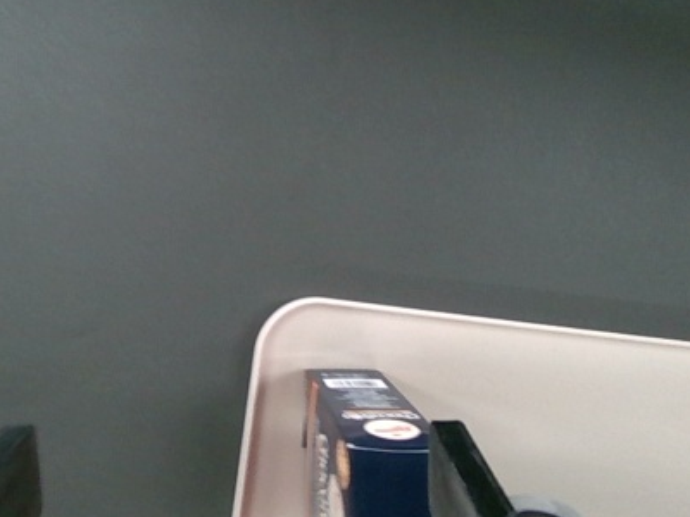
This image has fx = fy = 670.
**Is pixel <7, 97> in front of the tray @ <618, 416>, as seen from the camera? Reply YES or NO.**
YES

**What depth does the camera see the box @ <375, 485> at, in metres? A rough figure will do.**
0.25 metres

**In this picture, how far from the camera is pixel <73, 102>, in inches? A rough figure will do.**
13 inches

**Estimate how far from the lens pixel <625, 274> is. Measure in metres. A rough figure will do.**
0.41 metres

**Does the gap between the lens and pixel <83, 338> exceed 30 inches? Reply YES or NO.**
NO

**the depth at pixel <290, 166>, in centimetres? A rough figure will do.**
37 centimetres

